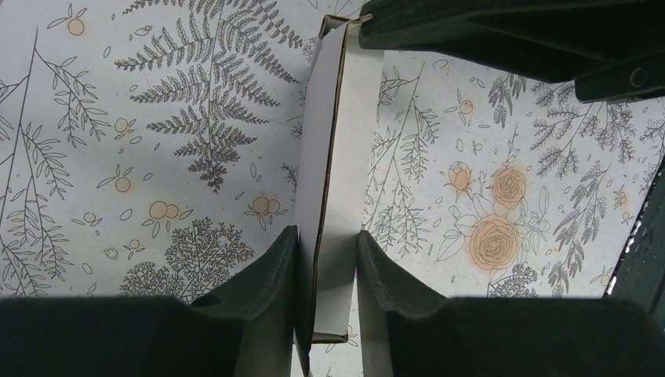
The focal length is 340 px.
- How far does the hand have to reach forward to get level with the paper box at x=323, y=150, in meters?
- approximately 0.018 m
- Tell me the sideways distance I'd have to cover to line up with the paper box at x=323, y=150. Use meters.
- left 0.002 m
